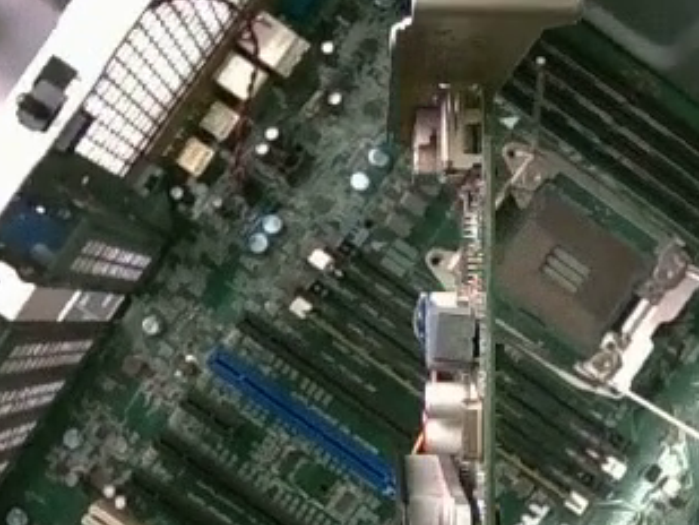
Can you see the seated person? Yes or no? no
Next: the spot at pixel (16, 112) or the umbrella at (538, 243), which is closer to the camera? I can't tell, because I don't see any umbrella.
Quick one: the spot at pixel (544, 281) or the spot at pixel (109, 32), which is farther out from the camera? The spot at pixel (544, 281) is deeper.
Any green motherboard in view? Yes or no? yes
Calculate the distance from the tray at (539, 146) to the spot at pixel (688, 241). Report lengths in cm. I'd need a view that shows the tray, and this one doesn't.
